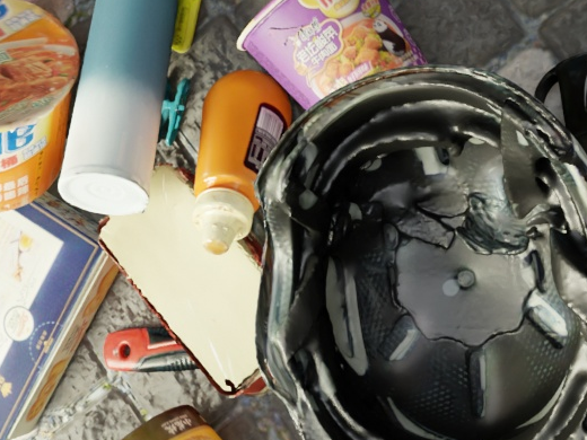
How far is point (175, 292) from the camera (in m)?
0.713
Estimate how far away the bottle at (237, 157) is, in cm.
73.0
